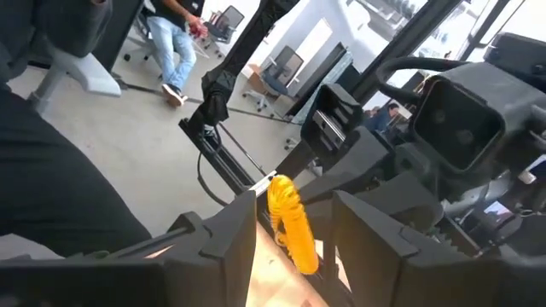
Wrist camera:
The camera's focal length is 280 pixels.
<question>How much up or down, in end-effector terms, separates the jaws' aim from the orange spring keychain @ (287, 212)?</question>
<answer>0.016 metres down</answer>
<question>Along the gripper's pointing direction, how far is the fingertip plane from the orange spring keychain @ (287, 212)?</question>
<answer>0.019 metres</answer>
